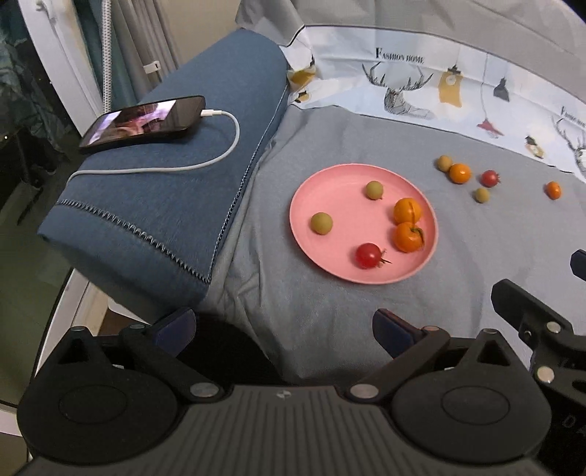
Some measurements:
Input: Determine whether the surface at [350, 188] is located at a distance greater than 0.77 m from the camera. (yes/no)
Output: No
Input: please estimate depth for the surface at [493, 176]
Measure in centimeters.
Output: 37.3 cm
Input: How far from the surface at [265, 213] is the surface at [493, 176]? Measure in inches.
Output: 16.0 in
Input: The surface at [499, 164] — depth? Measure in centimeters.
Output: 41.7 cm
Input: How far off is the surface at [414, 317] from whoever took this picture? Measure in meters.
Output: 0.288 m
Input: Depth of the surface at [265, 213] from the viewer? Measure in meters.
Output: 0.365 m
